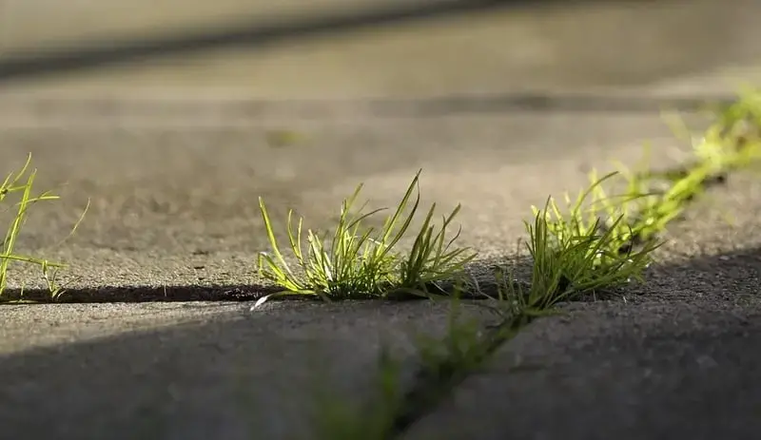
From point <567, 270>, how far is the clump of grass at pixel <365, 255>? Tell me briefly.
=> From point <567, 270> to the clump of grass at pixel <365, 255> it is 11.3 centimeters.
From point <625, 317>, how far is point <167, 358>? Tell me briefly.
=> From point <625, 317> to point <167, 358> it is 23.8 centimeters.
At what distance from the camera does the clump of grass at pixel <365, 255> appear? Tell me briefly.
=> The clump of grass at pixel <365, 255> is at a depth of 70.5 centimeters.
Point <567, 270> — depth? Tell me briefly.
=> Along the camera's viewing axis, point <567, 270> is 70.2 centimeters out.
